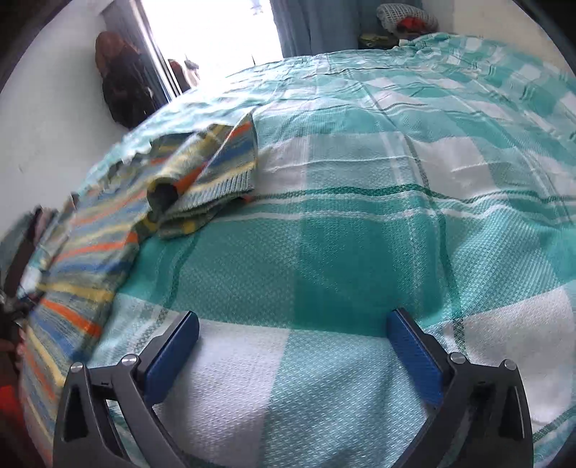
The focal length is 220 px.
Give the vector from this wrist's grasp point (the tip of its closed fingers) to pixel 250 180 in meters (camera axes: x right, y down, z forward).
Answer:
(-0.030, -0.084, 0.021)

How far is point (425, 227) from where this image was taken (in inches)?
4.05

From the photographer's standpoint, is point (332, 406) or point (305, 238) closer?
point (332, 406)

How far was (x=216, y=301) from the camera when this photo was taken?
10.9cm

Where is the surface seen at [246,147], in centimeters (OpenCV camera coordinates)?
(-3.9, -8.7, 17.5)

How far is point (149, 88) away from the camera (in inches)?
64.51

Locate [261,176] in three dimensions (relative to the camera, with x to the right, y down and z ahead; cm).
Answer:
(-2.2, -5.3, 15.8)

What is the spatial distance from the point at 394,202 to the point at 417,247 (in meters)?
0.032

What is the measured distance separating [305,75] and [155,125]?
1.568 feet

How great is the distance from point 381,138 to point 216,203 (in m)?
0.142

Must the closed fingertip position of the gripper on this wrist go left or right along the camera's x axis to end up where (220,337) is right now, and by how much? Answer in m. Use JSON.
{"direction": "left", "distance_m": 0.036}

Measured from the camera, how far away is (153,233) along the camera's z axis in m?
0.153

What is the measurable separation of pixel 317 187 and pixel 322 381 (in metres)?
0.109

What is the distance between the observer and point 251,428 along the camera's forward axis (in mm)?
64

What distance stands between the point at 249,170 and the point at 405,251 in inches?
4.71

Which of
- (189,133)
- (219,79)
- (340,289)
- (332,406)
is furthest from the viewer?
(219,79)

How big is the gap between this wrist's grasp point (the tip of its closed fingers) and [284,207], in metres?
0.061

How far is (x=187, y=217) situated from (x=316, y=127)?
0.143 meters

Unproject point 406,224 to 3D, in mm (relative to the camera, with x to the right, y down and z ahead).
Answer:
(62, -13, 108)

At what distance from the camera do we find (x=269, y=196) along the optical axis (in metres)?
0.141

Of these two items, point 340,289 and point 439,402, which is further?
point 340,289

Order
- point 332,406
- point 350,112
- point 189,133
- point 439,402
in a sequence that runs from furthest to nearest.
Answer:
point 189,133
point 350,112
point 332,406
point 439,402

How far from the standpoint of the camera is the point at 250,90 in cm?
44.6

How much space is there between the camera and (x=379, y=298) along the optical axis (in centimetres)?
9.6

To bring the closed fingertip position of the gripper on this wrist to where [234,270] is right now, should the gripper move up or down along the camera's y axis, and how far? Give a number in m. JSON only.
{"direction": "up", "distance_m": 0.025}

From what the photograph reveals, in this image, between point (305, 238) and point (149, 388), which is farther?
point (305, 238)

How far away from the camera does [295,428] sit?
6.3cm
